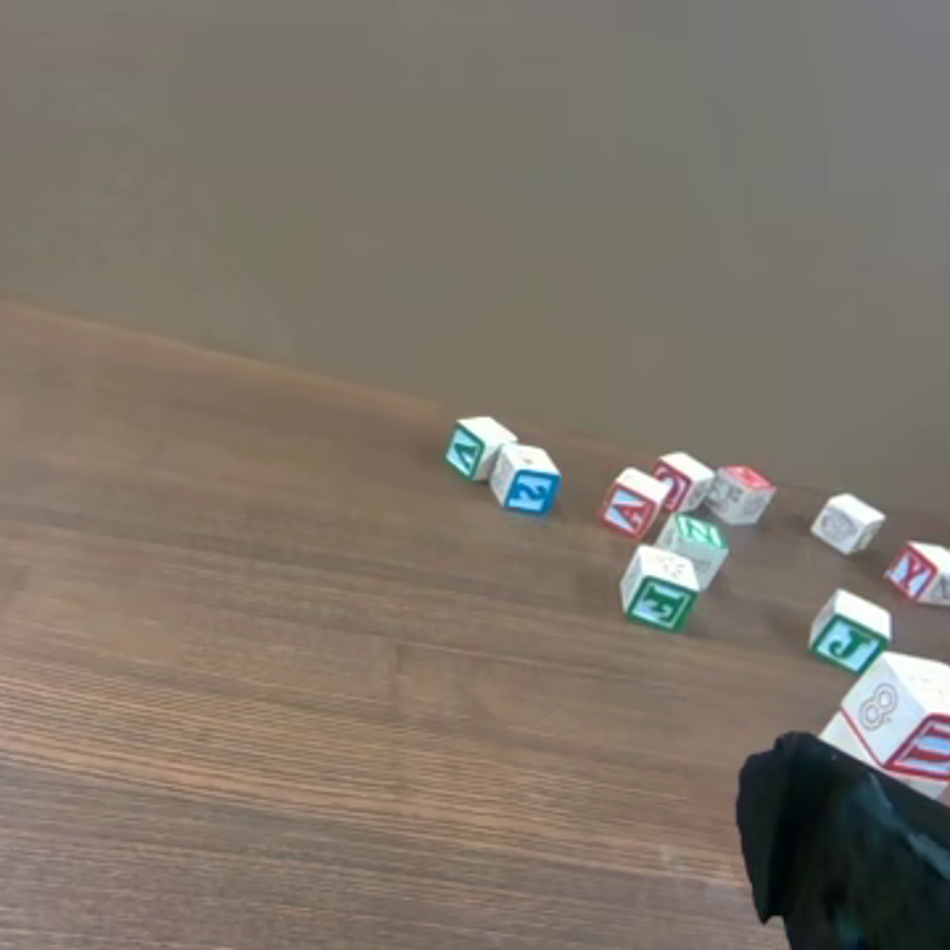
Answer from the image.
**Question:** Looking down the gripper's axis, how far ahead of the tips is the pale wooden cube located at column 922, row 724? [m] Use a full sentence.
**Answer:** Ignoring sideways offset, the pale wooden cube located at column 922, row 724 is ahead of the fingertips along the gripper's pointing direction by 0.155 metres.

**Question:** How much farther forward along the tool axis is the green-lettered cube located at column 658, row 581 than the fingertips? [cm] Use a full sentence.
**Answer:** Ignoring sideways offset, the green-lettered cube located at column 658, row 581 is ahead of the fingertips along the gripper's pointing direction by 30.7 centimetres.

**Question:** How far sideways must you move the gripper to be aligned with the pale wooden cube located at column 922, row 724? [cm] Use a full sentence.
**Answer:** The side-to-side move that centers the gripper on the pale wooden cube located at column 922, row 724 is 19.6 centimetres to the right.

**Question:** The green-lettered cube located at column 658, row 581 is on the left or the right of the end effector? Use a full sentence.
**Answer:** Measured against the claw, the green-lettered cube located at column 658, row 581 lies right.

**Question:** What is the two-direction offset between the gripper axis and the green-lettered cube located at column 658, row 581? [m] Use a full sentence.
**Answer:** Move the gripper 0.157 metres to the right and 0.174 metres down.

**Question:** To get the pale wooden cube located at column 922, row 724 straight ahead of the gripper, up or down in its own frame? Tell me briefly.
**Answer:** The gripper should go down.

